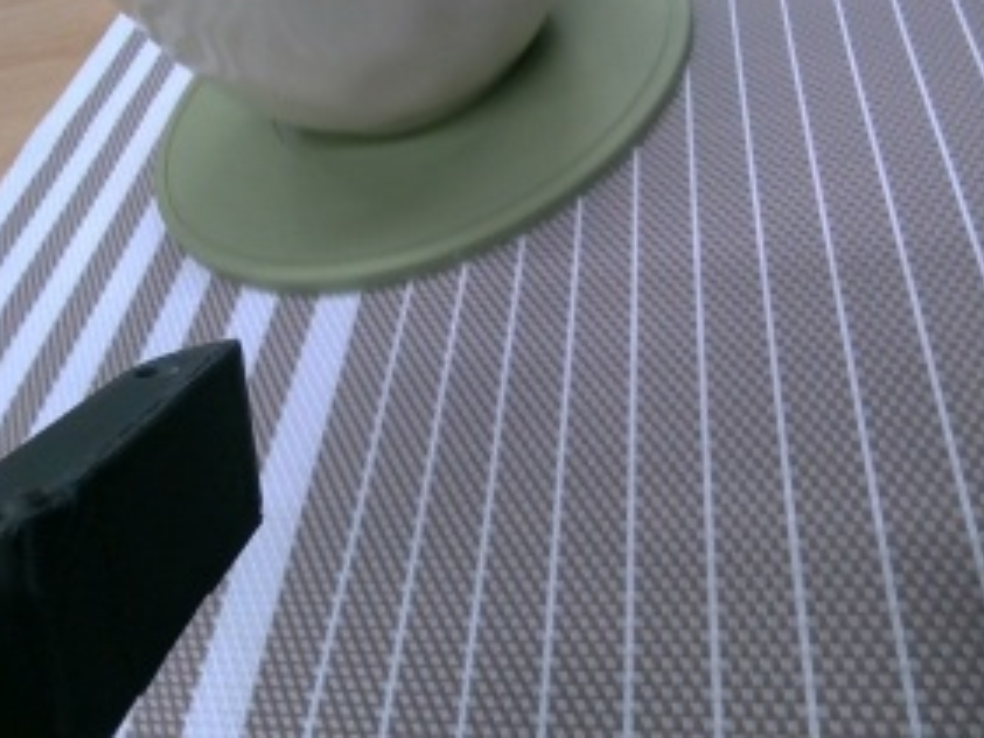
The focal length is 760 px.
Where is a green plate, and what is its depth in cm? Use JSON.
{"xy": [309, 211], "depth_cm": 19.0}
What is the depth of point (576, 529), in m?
0.129
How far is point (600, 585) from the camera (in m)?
0.123
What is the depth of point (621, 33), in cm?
20.1
